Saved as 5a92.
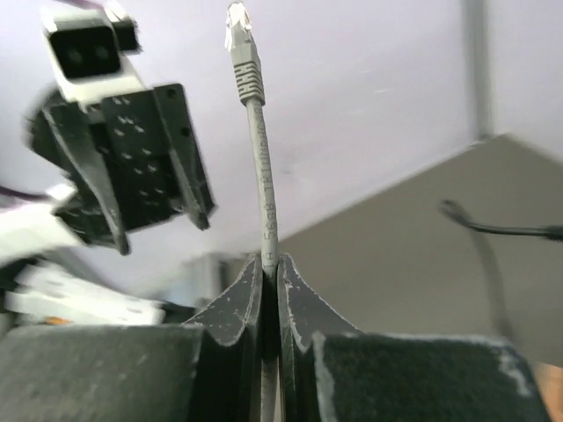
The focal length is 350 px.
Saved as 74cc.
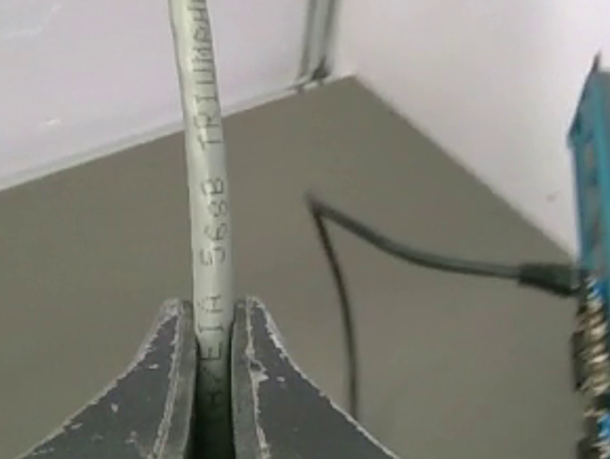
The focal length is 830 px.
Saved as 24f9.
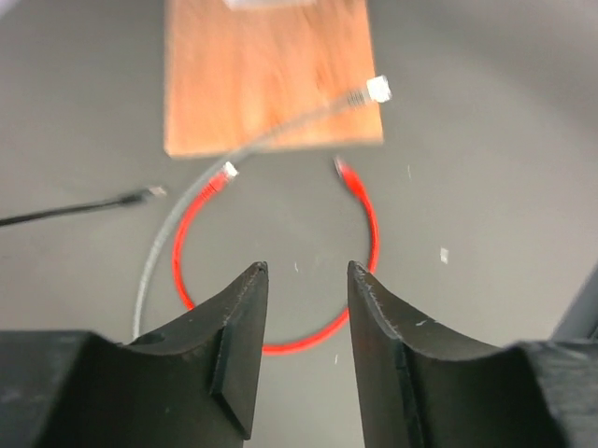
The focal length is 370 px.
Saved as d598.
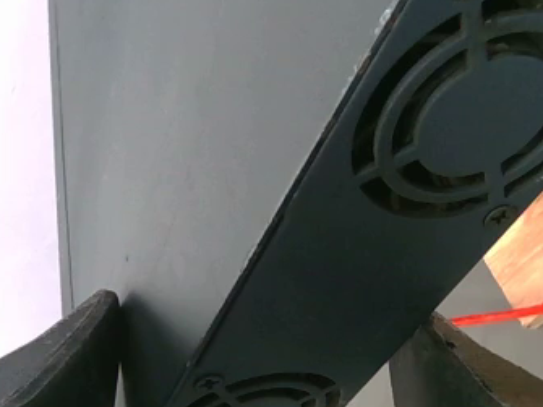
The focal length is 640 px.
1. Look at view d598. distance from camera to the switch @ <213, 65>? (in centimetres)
11.3
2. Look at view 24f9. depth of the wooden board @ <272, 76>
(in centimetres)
38.5
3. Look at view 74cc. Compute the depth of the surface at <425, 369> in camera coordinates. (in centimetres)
67.3
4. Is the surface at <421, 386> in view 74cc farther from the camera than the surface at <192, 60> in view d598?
Yep.
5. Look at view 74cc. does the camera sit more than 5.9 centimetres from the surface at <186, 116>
Yep.
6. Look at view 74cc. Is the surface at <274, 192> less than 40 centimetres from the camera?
Nope.
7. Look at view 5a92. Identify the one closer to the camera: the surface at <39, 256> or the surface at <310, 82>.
surface at <39, 256>
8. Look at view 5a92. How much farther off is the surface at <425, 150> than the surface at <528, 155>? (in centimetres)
14.3
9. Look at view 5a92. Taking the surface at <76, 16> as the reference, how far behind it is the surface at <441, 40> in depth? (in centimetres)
48.1
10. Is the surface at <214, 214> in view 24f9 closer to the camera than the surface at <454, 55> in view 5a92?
Yep.
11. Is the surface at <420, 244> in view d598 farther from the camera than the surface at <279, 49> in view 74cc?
Nope.
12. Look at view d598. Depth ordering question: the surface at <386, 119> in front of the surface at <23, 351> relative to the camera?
Yep.
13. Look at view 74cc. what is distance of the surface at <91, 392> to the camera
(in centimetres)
61.8
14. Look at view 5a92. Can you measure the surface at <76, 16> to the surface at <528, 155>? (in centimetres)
80.7
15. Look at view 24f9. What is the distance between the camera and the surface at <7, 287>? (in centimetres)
36.3
